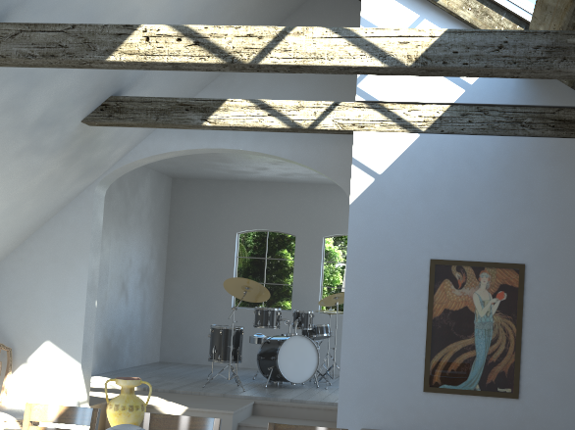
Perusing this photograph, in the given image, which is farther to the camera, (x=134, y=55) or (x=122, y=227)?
(x=122, y=227)

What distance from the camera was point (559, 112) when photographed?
6760mm

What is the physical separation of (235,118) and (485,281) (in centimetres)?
244

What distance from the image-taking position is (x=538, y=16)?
5.77 m

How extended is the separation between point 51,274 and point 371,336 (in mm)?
3609

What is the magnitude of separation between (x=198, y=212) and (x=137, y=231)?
57.5 inches

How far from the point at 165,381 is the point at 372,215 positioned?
519 centimetres

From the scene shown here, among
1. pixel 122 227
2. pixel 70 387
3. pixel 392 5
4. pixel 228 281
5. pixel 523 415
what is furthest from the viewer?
pixel 122 227

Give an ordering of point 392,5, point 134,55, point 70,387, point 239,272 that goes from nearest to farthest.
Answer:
1. point 134,55
2. point 392,5
3. point 70,387
4. point 239,272

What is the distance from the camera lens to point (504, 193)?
266 inches

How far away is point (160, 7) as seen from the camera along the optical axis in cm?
683

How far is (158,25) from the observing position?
211 inches

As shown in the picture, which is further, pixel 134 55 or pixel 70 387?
pixel 70 387

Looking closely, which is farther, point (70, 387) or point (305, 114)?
point (70, 387)

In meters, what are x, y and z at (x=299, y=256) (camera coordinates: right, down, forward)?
(0.19, 0.65, 13.59)

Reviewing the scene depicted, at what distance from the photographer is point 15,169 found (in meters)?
7.50

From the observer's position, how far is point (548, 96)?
22.2 feet

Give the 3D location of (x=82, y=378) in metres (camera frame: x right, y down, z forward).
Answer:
(-2.03, 1.63, 8.71)

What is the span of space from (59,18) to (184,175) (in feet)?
25.1

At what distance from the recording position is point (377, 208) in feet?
22.8

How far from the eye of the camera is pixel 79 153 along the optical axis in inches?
317

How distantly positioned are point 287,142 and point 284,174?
4329mm

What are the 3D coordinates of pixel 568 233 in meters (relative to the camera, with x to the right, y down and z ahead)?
(2.18, 0.14, 6.64)
